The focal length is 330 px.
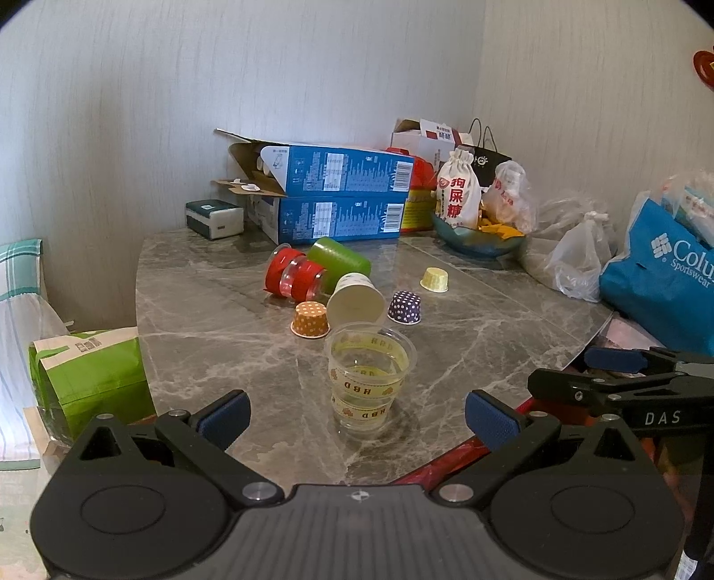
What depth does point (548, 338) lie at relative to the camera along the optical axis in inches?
18.05

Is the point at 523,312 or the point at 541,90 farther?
the point at 541,90

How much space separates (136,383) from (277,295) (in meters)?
0.254

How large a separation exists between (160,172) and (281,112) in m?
0.340

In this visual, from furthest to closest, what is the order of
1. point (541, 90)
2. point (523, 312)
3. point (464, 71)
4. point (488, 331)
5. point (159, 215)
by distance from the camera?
point (464, 71) → point (541, 90) → point (159, 215) → point (523, 312) → point (488, 331)

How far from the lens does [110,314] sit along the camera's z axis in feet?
2.307

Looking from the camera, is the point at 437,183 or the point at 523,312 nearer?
the point at 523,312

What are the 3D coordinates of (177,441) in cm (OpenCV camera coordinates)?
(-4.7, 3.3, 7.4)

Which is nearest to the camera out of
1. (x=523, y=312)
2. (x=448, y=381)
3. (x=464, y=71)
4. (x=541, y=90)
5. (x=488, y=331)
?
(x=448, y=381)

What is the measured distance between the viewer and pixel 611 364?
20.9cm

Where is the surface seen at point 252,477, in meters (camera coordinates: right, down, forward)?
(-0.022, 0.035, 0.063)

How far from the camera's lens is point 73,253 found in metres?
0.574

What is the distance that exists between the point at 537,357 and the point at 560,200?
21.50 inches

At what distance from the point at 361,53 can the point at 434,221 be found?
559mm

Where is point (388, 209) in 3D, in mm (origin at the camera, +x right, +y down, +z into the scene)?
(72, -246, 735)

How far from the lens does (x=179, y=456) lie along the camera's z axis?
7.0cm

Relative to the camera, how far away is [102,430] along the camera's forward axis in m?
0.072

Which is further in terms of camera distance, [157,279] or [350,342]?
[157,279]

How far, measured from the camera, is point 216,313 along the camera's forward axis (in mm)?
415

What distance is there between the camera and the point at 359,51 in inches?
28.57

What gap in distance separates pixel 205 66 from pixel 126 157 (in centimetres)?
28.0

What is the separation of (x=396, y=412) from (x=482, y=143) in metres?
1.154

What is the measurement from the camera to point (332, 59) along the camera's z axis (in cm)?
70.5
